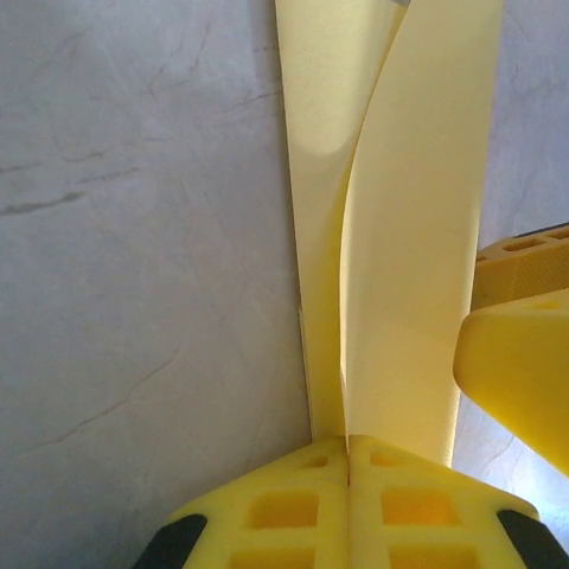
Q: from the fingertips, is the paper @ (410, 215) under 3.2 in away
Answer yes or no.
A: yes
